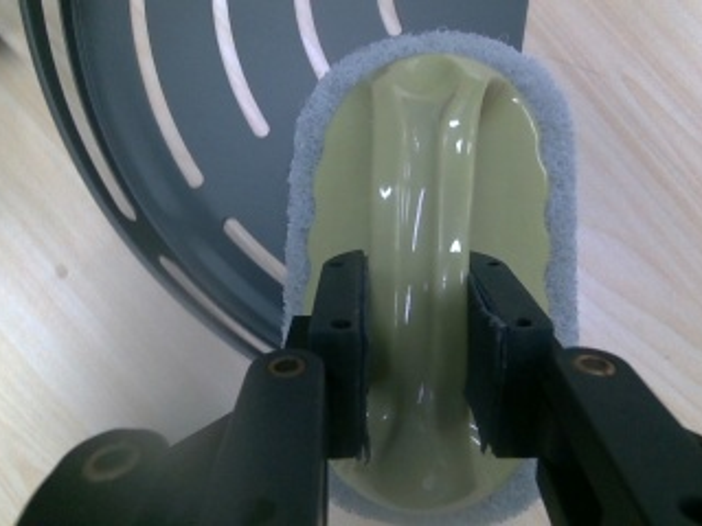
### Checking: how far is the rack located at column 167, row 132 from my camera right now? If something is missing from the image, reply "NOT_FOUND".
9.2 inches

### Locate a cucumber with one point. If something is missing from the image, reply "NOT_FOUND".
NOT_FOUND

